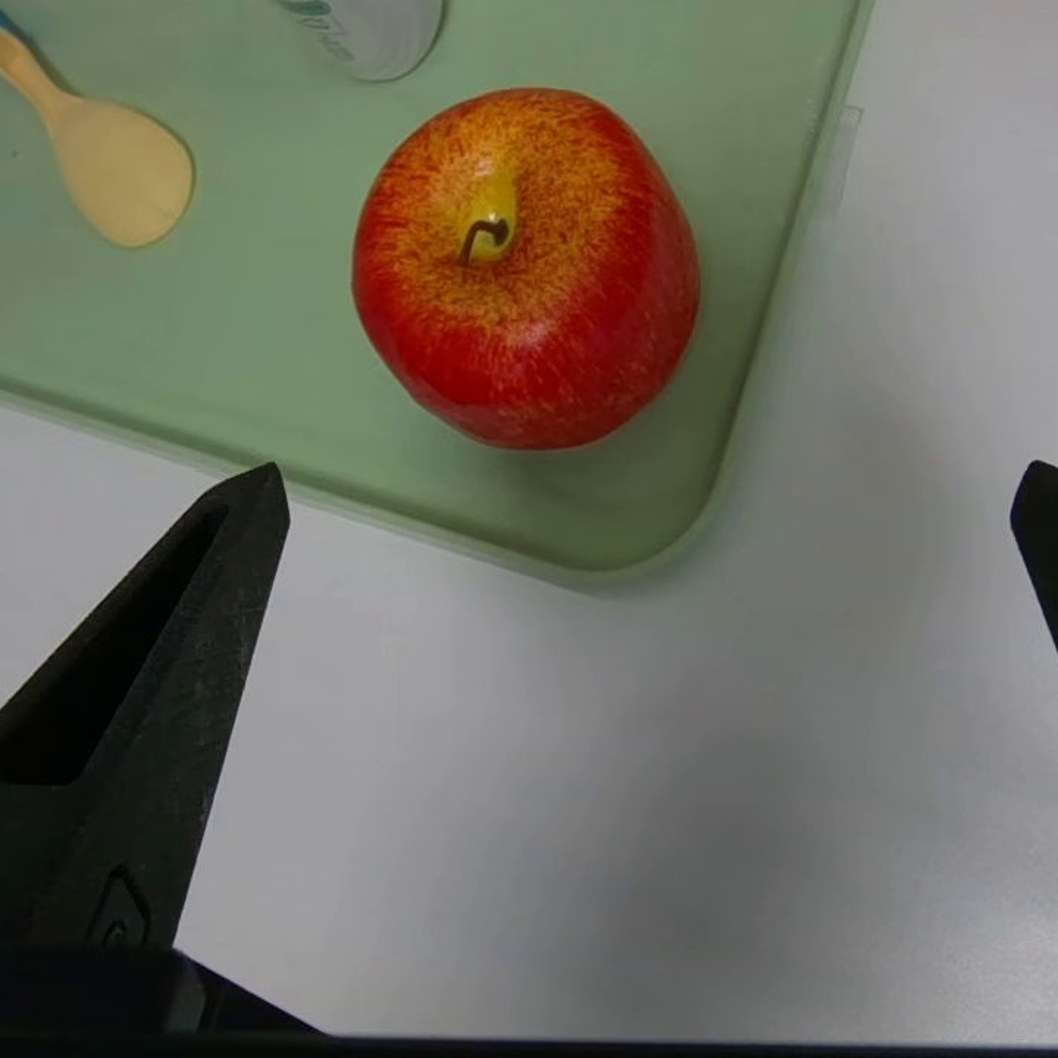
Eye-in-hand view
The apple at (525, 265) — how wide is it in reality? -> To fit around the apple at (525, 265), the fingers should spread 7.0 centimetres.
